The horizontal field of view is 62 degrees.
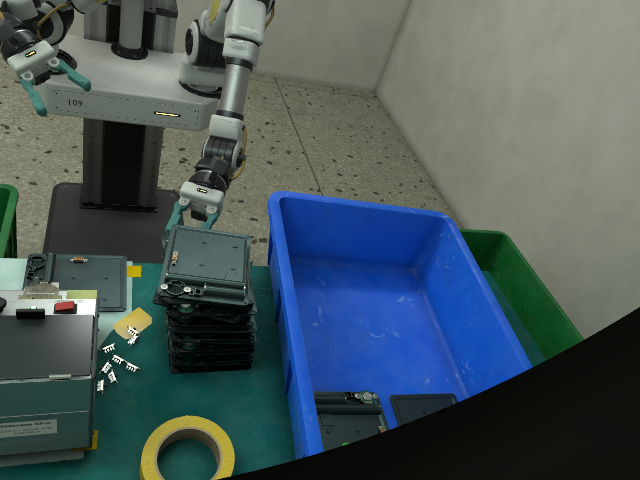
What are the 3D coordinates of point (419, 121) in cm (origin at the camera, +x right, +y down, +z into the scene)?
(58.7, -70.0, 313.0)

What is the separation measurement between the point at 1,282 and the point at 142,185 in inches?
36.39

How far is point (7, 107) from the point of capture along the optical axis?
2353 millimetres

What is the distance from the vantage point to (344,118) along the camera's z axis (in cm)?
323.4

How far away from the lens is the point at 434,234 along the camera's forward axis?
103.8cm

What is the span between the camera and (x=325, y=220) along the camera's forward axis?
0.97 metres

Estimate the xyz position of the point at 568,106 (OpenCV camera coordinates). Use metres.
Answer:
(0.990, -0.532, 2.113)

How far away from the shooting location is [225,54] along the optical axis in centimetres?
97.6

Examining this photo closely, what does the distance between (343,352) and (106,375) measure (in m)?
0.36

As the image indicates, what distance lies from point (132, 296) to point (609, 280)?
5.626 feet

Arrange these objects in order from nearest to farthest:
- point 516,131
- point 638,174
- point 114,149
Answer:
point 114,149
point 638,174
point 516,131

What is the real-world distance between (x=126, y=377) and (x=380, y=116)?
114.94 inches

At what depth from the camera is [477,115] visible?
8.650 feet

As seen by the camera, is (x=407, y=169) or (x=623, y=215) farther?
(x=407, y=169)

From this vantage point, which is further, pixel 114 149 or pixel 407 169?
pixel 407 169

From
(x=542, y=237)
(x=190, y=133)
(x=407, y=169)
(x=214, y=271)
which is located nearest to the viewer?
(x=214, y=271)

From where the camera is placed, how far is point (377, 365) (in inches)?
34.29

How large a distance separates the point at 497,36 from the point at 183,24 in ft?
5.64

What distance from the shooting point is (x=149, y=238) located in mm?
1656

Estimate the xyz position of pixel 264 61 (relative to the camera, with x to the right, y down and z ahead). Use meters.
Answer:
(-0.345, -1.111, 3.300)

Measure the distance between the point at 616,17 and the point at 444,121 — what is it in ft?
3.48

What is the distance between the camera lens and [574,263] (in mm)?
2055
